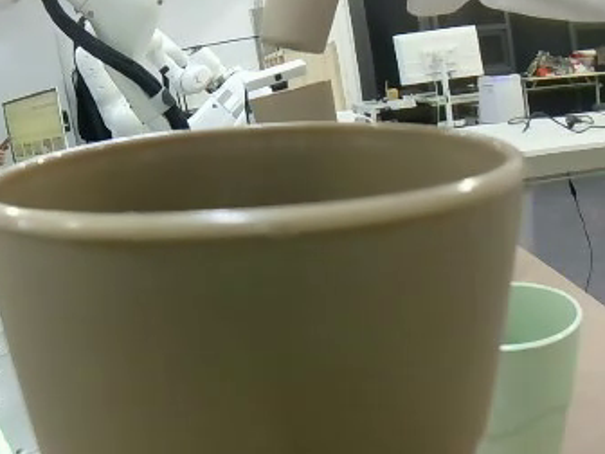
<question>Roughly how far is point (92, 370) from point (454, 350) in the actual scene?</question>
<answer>4.0 cm.</answer>
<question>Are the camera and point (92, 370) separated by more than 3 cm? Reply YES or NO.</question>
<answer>YES.</answer>
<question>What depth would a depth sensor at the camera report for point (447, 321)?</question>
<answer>6.9 cm.</answer>
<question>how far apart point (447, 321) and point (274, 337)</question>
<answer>2.0 cm.</answer>
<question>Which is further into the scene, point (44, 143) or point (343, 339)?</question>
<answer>Point (44, 143).</answer>
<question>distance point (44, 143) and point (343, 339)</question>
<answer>325.5 cm.</answer>
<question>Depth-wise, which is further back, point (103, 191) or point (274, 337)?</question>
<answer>Point (103, 191).</answer>
